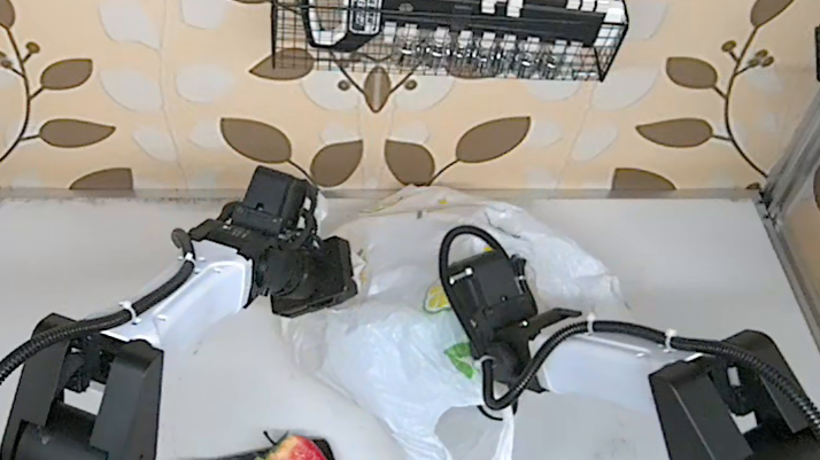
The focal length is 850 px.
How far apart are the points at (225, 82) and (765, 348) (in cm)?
75.3
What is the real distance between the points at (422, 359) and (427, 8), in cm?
35.8
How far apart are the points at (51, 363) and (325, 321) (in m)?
0.394
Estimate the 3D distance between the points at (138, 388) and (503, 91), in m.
0.749
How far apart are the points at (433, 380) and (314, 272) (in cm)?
16.7
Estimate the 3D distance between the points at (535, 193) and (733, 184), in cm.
29.6
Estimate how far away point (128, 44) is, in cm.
107.6
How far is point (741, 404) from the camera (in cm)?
61.1
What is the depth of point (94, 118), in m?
1.169
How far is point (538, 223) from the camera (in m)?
0.996
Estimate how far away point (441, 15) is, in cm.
86.3
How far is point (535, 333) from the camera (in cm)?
75.3
